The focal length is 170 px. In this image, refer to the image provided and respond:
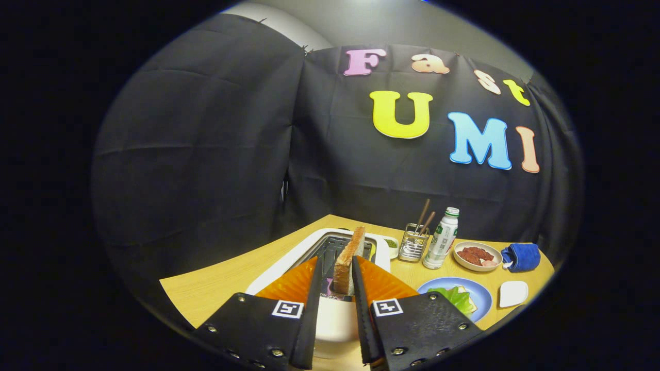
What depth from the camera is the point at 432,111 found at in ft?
2.081

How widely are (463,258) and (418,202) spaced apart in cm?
38.0

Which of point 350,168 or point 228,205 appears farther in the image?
point 350,168

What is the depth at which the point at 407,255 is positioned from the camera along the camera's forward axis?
407 millimetres

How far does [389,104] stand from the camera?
0.717 metres

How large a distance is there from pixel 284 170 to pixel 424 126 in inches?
30.81

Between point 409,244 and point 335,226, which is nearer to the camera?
point 409,244

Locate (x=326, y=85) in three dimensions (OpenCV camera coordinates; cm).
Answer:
(-4.9, -69.8, 80.3)

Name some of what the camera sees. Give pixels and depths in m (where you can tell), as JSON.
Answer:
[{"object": "bottle", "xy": [442, 239], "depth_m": 0.343}, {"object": "chopstick holder", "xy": [412, 247], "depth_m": 0.406}, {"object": "blue plate", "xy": [482, 294]}, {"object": "leafy greens", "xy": [456, 299]}, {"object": "white toaster", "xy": [289, 257], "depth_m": 0.180}]

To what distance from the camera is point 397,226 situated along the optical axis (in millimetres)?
728

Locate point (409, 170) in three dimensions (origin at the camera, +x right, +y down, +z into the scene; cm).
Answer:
(33.9, -9.5, 70.3)

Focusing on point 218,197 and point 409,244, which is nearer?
point 409,244

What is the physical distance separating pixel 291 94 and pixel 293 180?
23.39 inches

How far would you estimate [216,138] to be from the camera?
0.523 meters

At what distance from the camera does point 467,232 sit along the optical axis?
0.583m

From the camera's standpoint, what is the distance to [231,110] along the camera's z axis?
54.0 cm

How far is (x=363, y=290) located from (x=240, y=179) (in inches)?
29.22

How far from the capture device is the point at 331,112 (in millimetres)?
804
